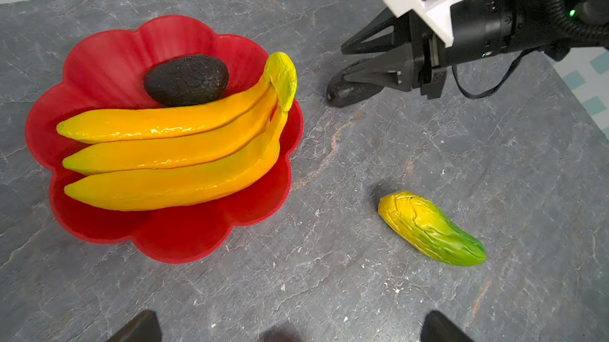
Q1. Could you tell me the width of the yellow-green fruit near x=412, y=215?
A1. 47 millimetres

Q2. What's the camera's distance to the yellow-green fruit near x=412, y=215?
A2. 298 millimetres

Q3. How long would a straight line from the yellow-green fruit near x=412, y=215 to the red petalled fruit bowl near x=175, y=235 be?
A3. 250 millimetres

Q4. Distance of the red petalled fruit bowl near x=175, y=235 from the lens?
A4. 246 millimetres

